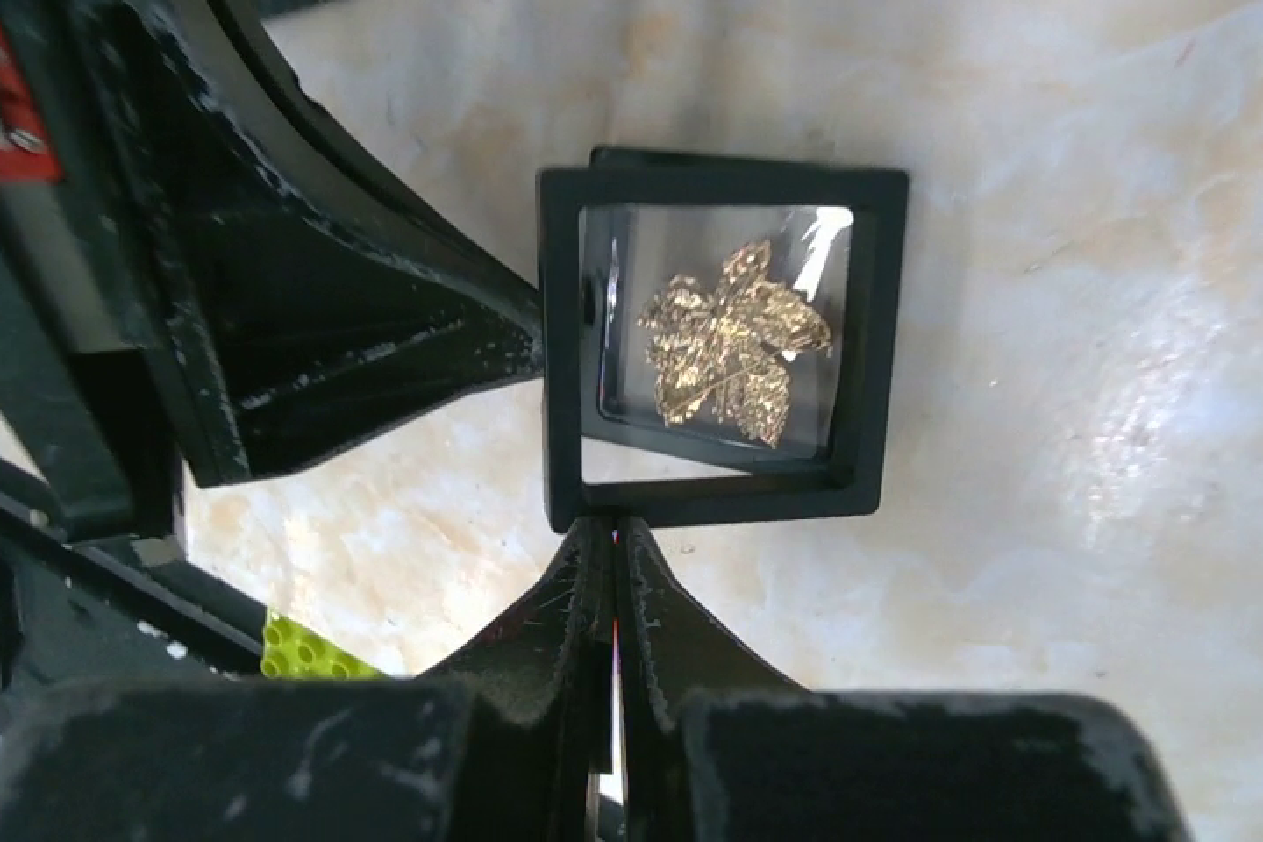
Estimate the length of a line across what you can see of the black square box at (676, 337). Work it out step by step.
True size ≈ 7.0 cm
Edge pixels: (545, 340), (894, 334)
Size in pixels = √((894 - 545)² + (340 - 334)²) = 349 px
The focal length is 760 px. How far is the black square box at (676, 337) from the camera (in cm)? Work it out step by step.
Depth = focal length · true size / size in pixels = 760 · 7.0 / 349 = 15.2 cm
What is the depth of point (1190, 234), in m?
0.14
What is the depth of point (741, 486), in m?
0.16
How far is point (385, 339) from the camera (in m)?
0.15
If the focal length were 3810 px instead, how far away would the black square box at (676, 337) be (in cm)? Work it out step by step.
Depth = focal length · true size / size in pixels = 3810 · 7.0 / 349 = 76.4 cm
